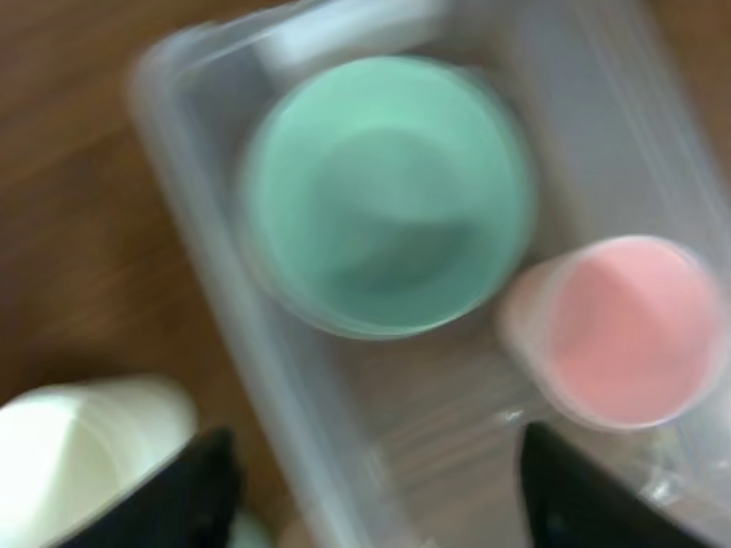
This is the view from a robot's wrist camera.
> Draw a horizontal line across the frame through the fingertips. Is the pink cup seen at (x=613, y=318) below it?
Nope
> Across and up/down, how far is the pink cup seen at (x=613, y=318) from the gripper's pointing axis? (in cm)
Right 9.1 cm, down 3.0 cm
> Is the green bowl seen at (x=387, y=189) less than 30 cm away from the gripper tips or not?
Yep
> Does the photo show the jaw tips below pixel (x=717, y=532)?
Nope
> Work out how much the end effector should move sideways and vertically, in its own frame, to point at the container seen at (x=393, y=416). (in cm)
Right 0.5 cm, down 12.8 cm
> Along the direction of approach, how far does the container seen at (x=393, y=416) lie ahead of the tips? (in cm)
Roughly 15.0 cm
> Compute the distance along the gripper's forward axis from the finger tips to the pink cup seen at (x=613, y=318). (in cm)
Roughly 9.8 cm
